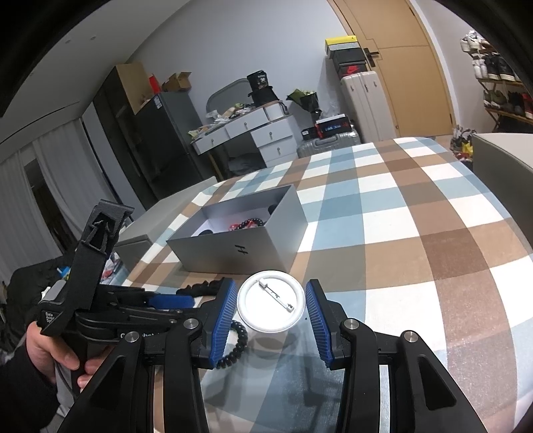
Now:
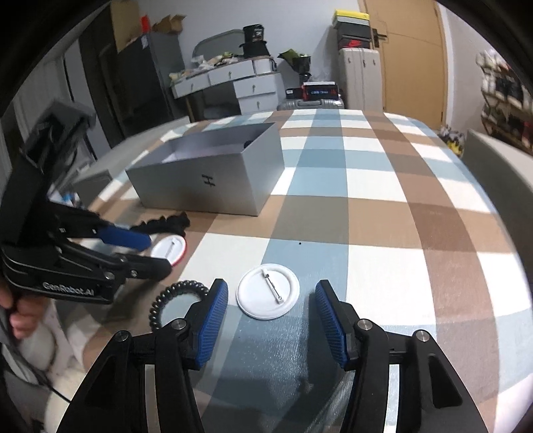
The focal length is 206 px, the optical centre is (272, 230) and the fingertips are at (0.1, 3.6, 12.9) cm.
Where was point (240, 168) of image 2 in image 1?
[266, 237]
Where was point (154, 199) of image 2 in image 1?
[195, 264]
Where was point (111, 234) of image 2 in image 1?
[160, 301]
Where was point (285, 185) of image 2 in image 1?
[309, 241]
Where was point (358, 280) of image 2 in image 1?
[374, 322]
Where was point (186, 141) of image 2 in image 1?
[217, 208]
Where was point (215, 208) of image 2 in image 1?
[250, 271]
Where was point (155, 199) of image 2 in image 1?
[196, 264]
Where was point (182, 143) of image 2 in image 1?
[213, 210]
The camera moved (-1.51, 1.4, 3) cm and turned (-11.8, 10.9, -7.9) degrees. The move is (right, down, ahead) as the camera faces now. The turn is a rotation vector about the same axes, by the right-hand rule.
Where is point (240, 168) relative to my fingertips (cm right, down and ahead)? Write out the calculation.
Match in image 1: (266, 237)
Lens distortion: too large to triangulate
Estimated depth ~ 15.9 cm
Right of the camera ~ -2.6 cm
Down from the camera ~ -5.1 cm
Offset = (right, down, depth) - fingertips = (-2.6, -5.1, 15.9) - (0.1, 3.6, 12.9) = (-2.7, -8.7, 3.0) cm
Would closing now pinch that exact spot? no
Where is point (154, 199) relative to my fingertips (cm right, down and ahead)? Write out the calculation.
Match in image 1: (195, 264)
Lens distortion: too large to triangulate
Estimated depth ~ 22.8 cm
Right of the camera ~ -14.9 cm
Down from the camera ~ -4.0 cm
Offset = (right, down, depth) - fingertips = (-14.9, -4.0, 22.8) - (0.1, 3.6, 12.9) = (-15.0, -7.6, 9.9) cm
Would closing now pinch that exact spot? no
